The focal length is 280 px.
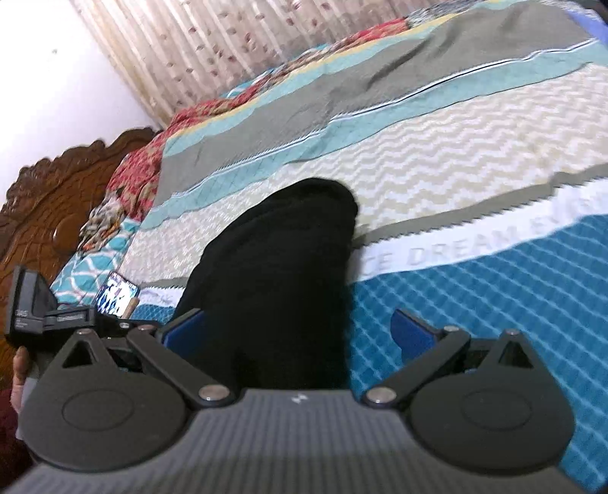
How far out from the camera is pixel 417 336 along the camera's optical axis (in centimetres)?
9.2

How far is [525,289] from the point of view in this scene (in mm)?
122

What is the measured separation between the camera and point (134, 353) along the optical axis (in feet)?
0.23

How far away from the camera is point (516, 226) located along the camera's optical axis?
157 millimetres

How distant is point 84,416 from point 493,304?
0.19m

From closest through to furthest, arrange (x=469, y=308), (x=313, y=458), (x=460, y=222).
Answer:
1. (x=313, y=458)
2. (x=469, y=308)
3. (x=460, y=222)

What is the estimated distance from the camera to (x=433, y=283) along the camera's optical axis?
17.1cm

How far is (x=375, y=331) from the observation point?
170mm

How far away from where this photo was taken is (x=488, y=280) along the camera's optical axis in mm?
145

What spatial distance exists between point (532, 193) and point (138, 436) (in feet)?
0.87

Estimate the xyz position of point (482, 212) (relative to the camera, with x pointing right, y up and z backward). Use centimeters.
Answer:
(15.1, 2.1, -18.9)

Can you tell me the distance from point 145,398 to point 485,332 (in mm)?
159

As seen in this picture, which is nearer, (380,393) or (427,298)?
(380,393)

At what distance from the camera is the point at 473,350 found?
70mm

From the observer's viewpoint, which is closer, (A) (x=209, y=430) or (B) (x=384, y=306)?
(A) (x=209, y=430)

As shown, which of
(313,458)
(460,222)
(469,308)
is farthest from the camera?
(460,222)

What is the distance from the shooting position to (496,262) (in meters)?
0.15

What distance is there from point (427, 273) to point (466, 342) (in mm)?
118

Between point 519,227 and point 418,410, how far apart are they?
17.9 cm

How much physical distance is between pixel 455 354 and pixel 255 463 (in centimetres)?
6.0

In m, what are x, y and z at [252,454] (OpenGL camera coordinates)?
(-0.008, -0.038, -0.038)

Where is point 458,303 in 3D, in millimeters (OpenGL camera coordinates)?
(101, -39, -148)

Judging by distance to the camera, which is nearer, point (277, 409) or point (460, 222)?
point (277, 409)
